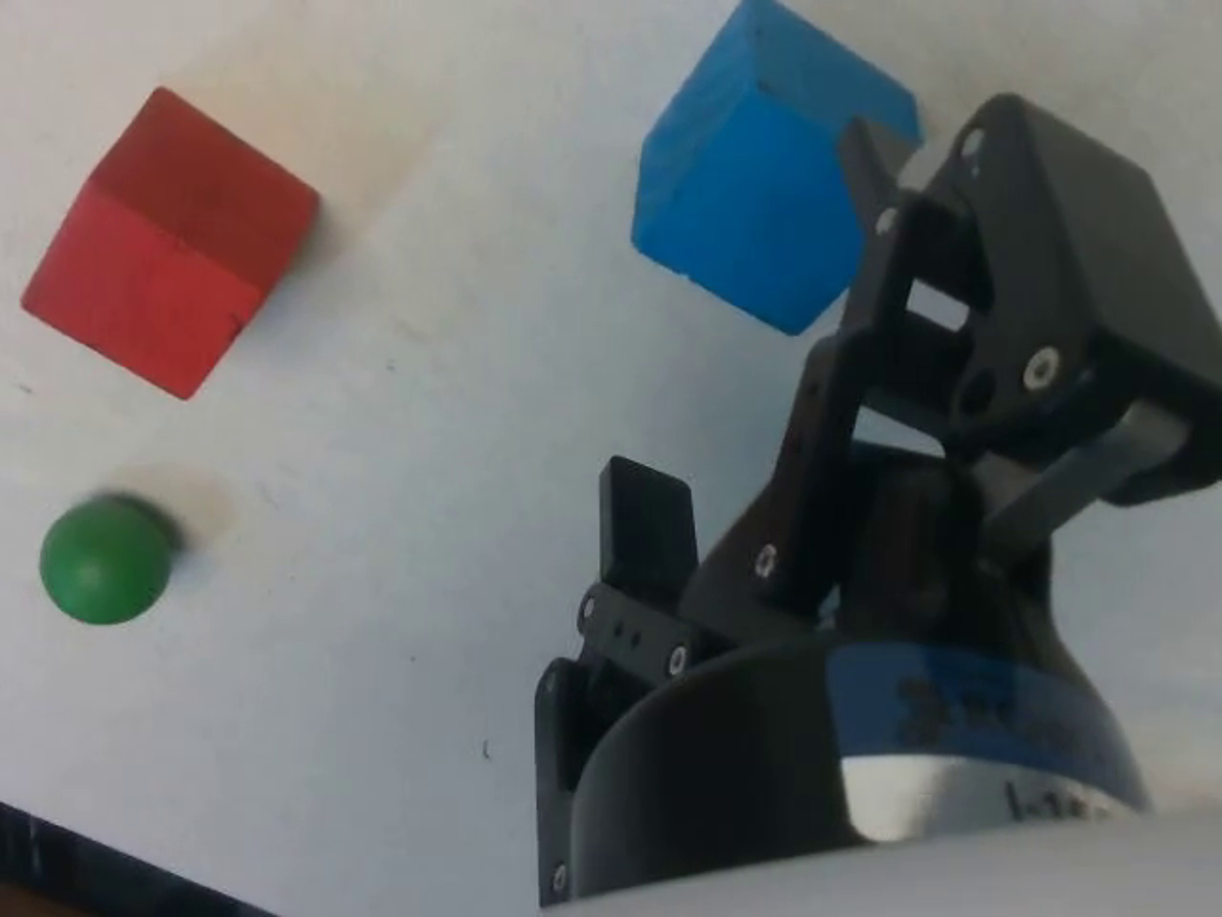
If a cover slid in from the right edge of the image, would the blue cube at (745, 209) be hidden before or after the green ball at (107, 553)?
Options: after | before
before
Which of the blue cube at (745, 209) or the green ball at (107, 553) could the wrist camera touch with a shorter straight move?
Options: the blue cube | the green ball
the blue cube
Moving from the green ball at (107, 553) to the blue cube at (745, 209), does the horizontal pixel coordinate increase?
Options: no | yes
yes
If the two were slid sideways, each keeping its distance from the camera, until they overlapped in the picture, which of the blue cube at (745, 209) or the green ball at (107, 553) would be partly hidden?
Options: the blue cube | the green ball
the green ball
